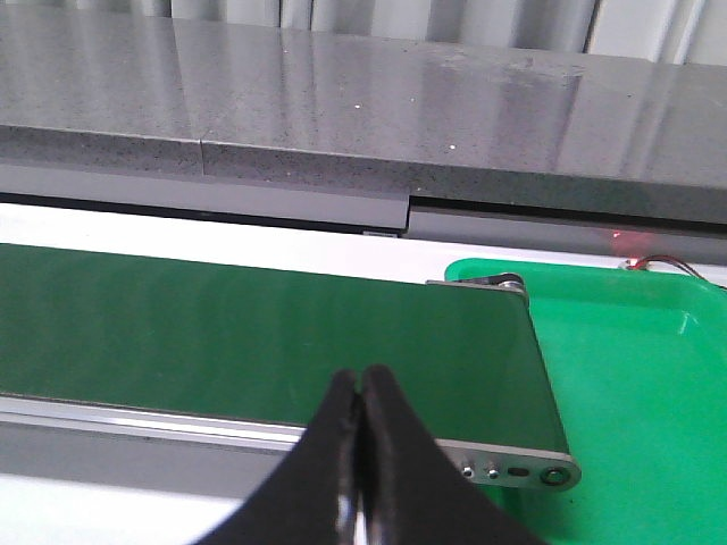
The depth of the green tray located at 637,374 is 18.0 in.
From the camera, the spot at 336,203 is more distant than the spot at 377,468 by 20.4 in.
The distance from the camera to the spot at 176,514 comes out to 13.1 in.
Depth-wise, of the spot at 650,484 and the spot at 561,476, the nearer is the spot at 561,476.
Between the spot at 130,287 and the spot at 276,102, the one more in the foreground is the spot at 130,287.
Between the green tray located at 637,374 and the spot at 561,476, the distance is 7.7 in.
Going straight from the spot at 336,203 to the spot at 276,102 covers 7.0 in.
